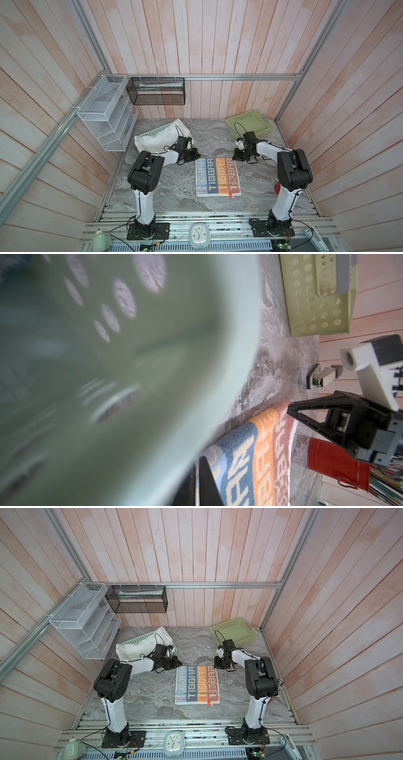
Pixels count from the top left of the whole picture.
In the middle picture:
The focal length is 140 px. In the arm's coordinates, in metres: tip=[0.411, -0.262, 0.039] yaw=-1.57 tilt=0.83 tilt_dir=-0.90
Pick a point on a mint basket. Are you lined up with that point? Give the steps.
Mint basket: at (109, 363)
Where the gripper would land if lowered straight down: (175, 452)
Gap right in the image ≈ -0.046 m
Gap up in the image ≈ 0.062 m
Image right, in the arm's axes = (cos(yaw), sin(yaw)) = (cos(-1.57), sin(-1.57)) = (0.001, -1.000)
Image up, in the arm's axes = (-sin(yaw), cos(yaw)) = (1.000, 0.001)
Move = gap right · image right + gap up · image up = -0.046 · (0.001, -1.000) + 0.062 · (1.000, 0.001) = (0.062, 0.046) m
Goal = tip + move = (0.411, -0.262) + (0.062, 0.046) = (0.473, -0.216) m
Length of the move = √(0.062² + 0.046²) = 0.077 m
Lined up (within 0.02 m)? 0.077 ≥ 0.02, so no
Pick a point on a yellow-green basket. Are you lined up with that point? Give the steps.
Yellow-green basket: at (316, 297)
Where the gripper would land if lowered straight down: (175, 452)
Gap right in the image ≈ 0.240 m
Gap up in the image ≈ 0.185 m
Image right, in the arm's axes = (cos(yaw), sin(yaw)) = (cos(-1.57), sin(-1.57)) = (0.001, -1.000)
Image up, in the arm's axes = (-sin(yaw), cos(yaw)) = (1.000, 0.001)
Move = gap right · image right + gap up · image up = 0.240 · (0.001, -1.000) + 0.185 · (1.000, 0.001) = (0.185, -0.240) m
Goal = tip + move = (0.411, -0.262) + (0.185, -0.240) = (0.596, -0.502) m
Length of the move = √(0.185² + (-0.240)²) = 0.303 m
Lined up (within 0.02 m)? 0.303 ≥ 0.02, so no
